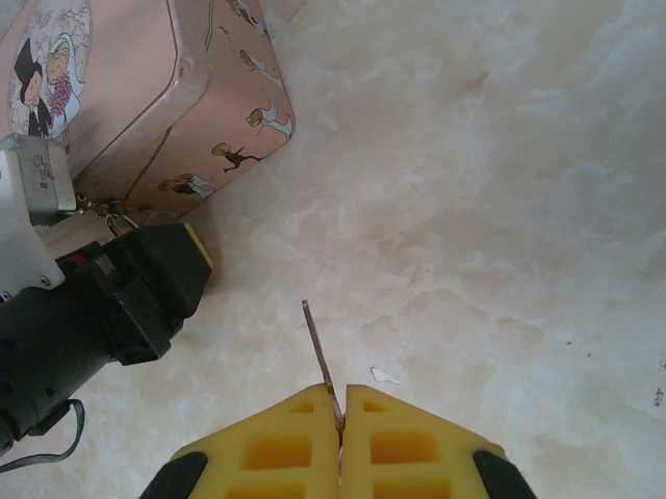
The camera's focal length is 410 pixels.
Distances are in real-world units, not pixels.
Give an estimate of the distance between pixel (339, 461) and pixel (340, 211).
181 millimetres.
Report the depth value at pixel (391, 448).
72 millimetres.
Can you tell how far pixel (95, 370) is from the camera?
209 millimetres.
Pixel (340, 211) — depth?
235 millimetres.
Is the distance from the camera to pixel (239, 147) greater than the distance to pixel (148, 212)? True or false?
False.
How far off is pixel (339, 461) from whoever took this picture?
63 millimetres.
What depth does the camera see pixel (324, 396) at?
84 millimetres.
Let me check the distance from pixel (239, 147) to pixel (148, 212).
90 millimetres.
